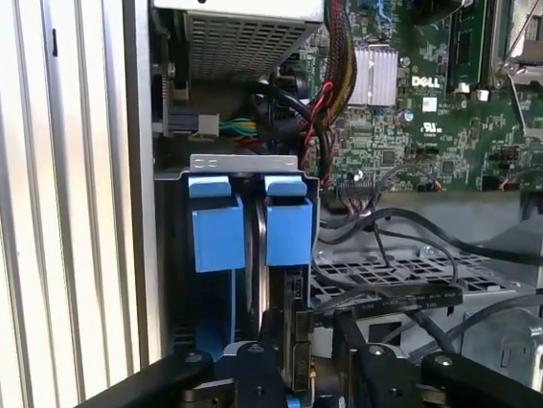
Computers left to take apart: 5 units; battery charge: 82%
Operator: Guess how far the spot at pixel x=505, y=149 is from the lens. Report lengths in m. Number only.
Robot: 0.338
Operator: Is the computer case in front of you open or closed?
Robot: The computer case is open, with its insides exposed.
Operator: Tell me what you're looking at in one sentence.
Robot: I'm looking into a Dell computer, with a green circuit board, bundles of cables and two bright blue plastic parts in view, and my black gripper at the bottom edge.
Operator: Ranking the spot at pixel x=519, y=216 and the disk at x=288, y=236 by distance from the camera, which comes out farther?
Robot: spot at pixel x=519, y=216
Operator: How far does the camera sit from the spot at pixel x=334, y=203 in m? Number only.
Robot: 0.312
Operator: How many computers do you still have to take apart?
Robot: I have 5 units left to take apart.
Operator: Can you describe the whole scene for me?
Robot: A desktop computer's insides fill most of the view, with a metal box with a perforated side at the top and a green circuit board marked DELL at the upper right. Two blue plastic parts sit near the middle, with black cables running off to the right over a metal panel. A ridged, silvery surface runs down the left side, and my black gripper reaches in from the bottom.
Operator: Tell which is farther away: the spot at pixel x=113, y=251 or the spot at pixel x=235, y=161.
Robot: spot at pixel x=113, y=251
